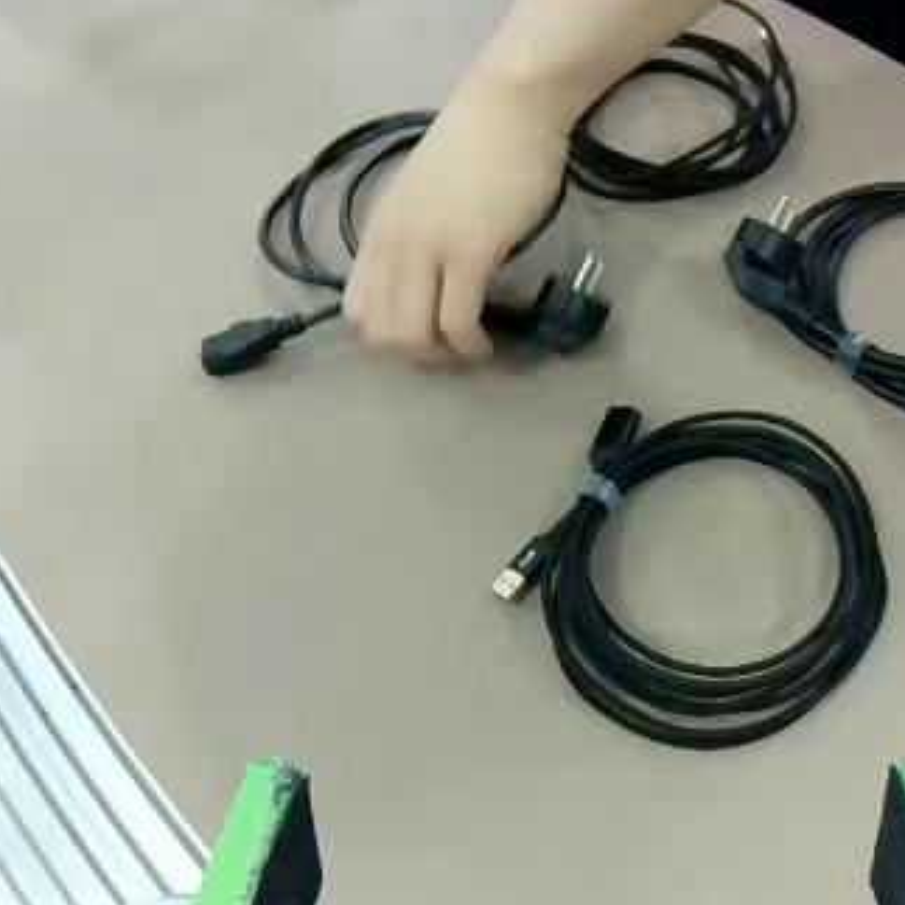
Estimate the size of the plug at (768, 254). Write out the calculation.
Real size ≈ 4.5 cm
Edge pixels: (749, 219), (791, 296)
Size in pixels = √((791 - 749)² + (296 - 219)²) = 88 px
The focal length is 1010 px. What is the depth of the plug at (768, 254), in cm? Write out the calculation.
Distance from the camera = focal length × real size / size in pixels = 1010 × 4.5 / 88 = 51.6 cm
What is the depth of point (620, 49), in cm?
43.9
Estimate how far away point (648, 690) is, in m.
0.423
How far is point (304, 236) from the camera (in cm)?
56.3
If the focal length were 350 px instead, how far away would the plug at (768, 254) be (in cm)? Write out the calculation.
Distance from the camera = focal length × real size / size in pixels = 350 × 4.5 / 88 = 17.9 cm
